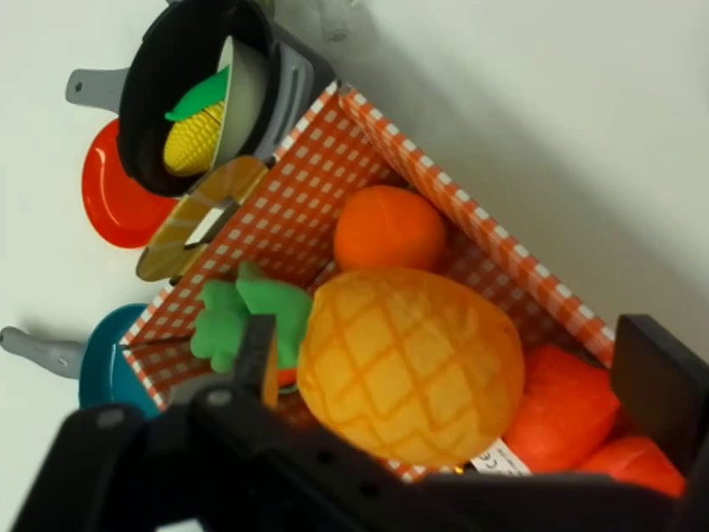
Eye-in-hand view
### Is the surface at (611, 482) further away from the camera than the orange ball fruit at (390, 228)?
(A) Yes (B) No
(B) No

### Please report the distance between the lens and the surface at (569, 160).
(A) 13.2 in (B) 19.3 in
(A) 13.2 in

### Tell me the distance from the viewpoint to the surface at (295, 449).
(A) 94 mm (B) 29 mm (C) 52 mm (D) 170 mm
(A) 94 mm

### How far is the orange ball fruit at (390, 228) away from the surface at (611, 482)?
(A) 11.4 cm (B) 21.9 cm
(B) 21.9 cm

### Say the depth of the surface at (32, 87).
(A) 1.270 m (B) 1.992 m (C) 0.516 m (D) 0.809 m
(C) 0.516 m

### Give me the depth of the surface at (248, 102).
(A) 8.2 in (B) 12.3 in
(B) 12.3 in

